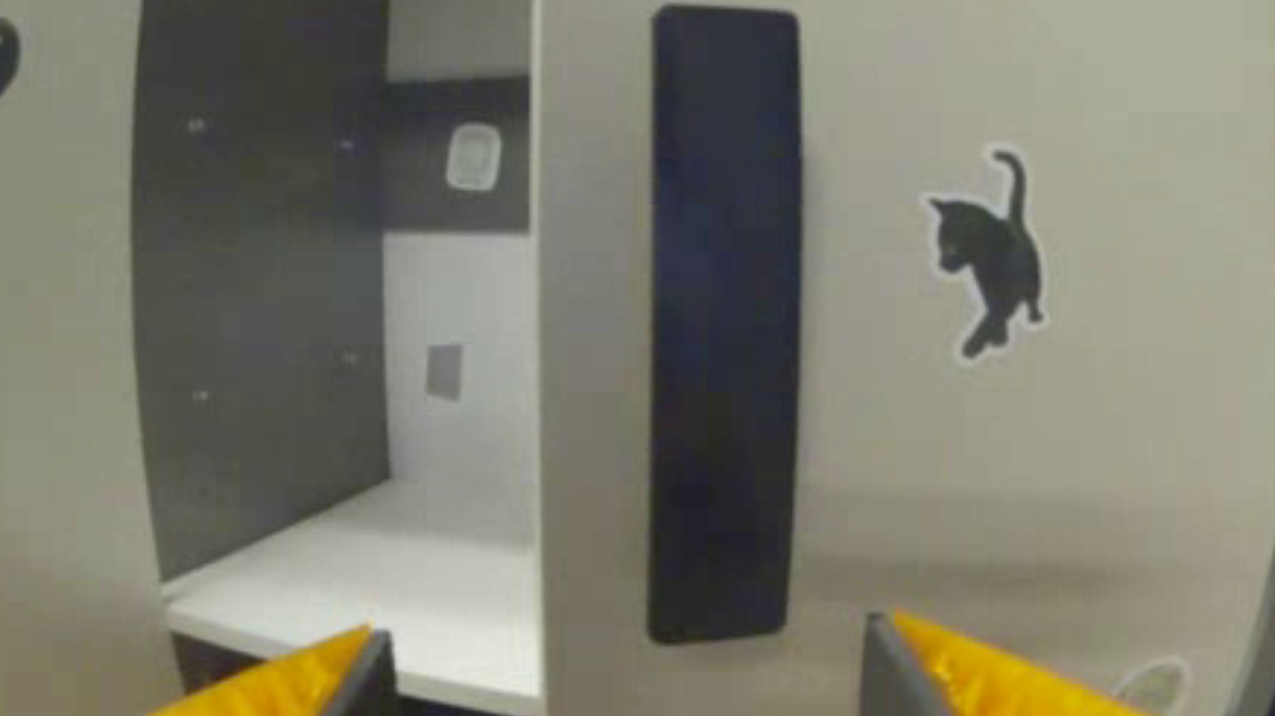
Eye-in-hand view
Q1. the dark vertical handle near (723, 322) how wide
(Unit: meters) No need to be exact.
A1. Maybe 0.04 metres.

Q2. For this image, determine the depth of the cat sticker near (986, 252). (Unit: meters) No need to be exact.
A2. The cat sticker near (986, 252) sits about 0.23 metres away.

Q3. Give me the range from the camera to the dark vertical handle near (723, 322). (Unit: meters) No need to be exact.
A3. It's 0.22 metres away.

